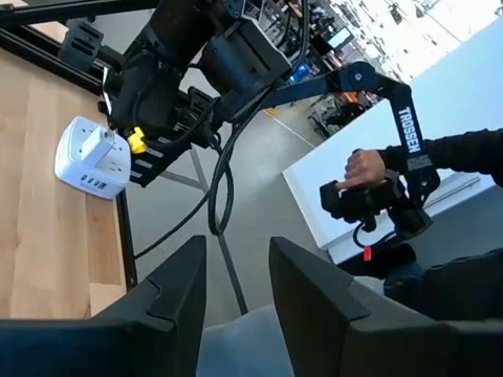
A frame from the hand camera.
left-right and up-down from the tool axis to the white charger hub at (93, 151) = left 16 cm, down 5 cm
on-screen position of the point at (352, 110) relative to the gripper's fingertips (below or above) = above
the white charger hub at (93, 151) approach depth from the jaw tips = 35 cm
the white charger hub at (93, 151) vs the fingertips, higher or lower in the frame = higher
